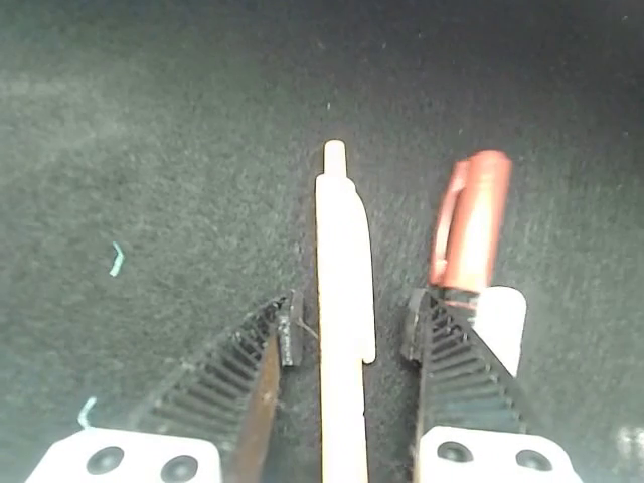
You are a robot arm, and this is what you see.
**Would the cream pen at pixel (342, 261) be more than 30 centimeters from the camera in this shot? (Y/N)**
N.

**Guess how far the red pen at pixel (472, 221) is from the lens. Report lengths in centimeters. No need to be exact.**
~13 centimeters.

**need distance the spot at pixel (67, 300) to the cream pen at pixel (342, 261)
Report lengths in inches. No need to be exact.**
~3 inches.

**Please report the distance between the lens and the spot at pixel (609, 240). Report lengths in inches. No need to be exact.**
~6 inches.

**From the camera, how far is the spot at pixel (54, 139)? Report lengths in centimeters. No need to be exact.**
~13 centimeters.

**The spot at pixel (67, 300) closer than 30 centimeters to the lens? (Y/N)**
Y.

